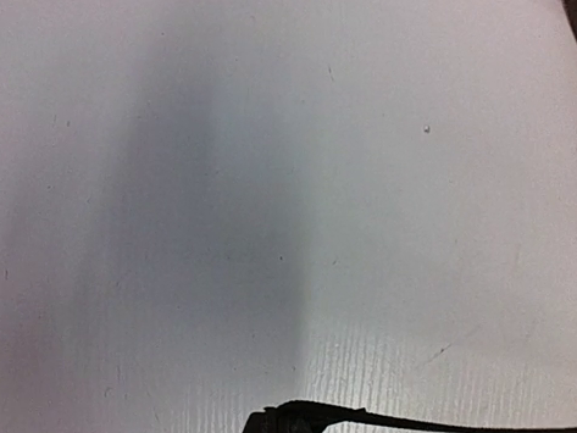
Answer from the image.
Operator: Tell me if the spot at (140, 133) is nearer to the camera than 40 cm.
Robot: yes
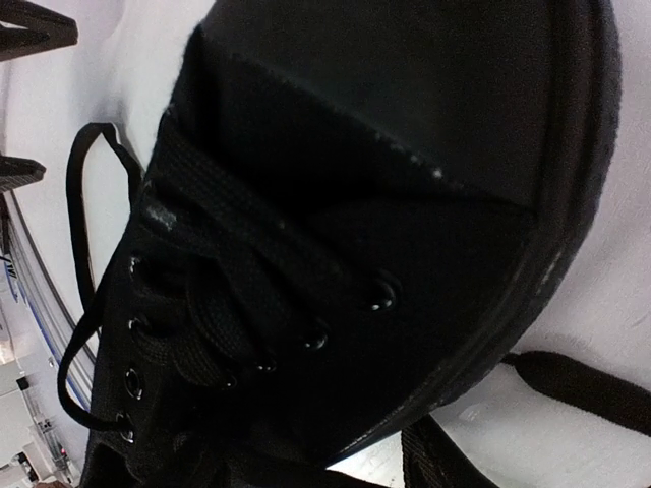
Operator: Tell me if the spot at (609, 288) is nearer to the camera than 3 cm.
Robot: no
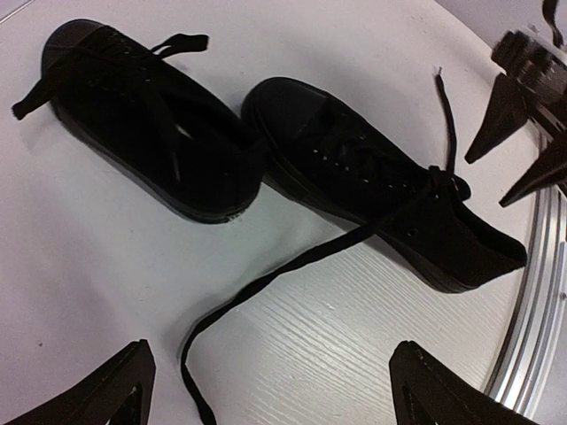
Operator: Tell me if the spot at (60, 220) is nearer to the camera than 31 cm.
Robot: yes
